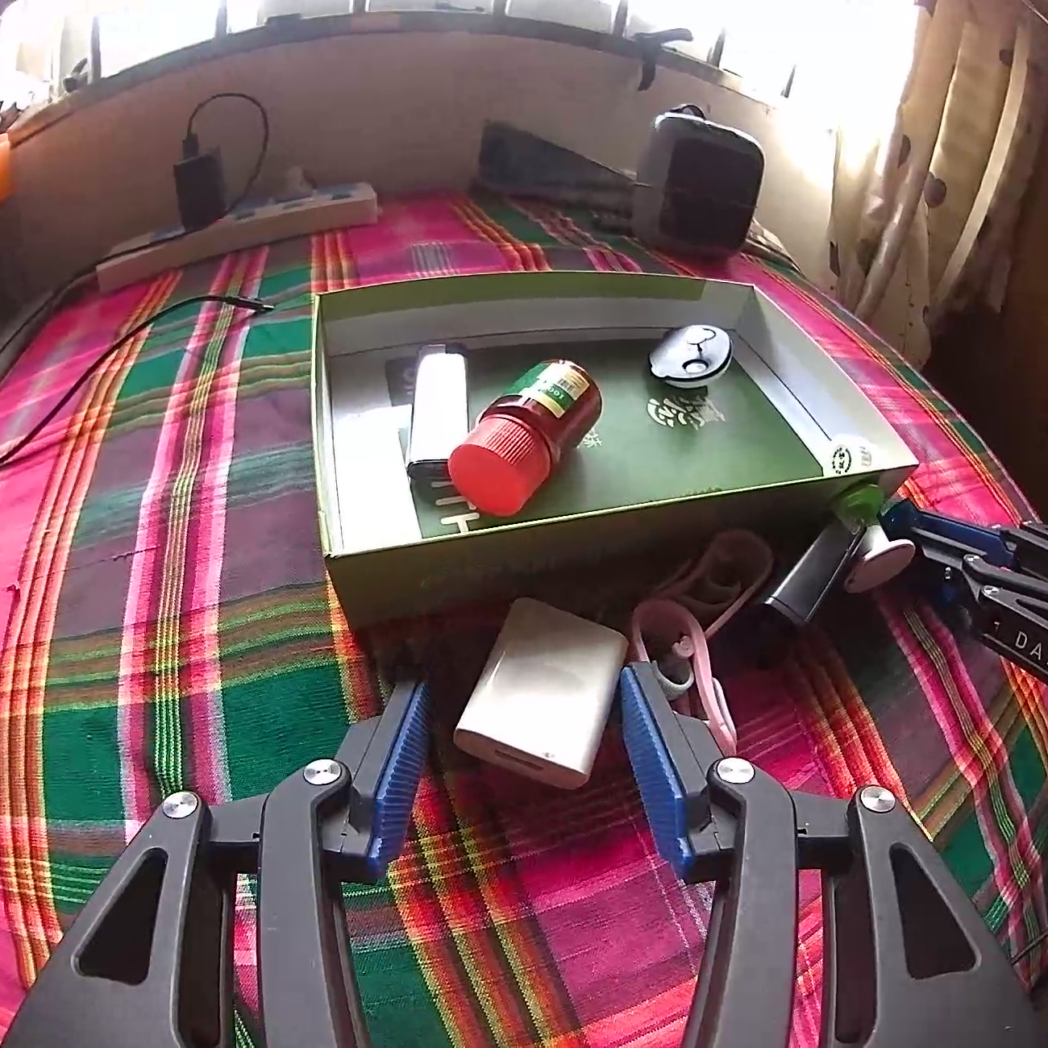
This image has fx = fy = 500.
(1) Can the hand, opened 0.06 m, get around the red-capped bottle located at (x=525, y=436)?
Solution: yep
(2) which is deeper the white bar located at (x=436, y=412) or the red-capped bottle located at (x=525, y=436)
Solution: the white bar
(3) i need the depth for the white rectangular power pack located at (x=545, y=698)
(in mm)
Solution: 111 mm
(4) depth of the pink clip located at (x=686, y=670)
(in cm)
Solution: 12.5 cm
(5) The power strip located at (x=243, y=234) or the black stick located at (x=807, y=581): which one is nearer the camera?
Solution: the black stick
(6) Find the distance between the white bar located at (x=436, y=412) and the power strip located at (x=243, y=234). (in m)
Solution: 0.311 m
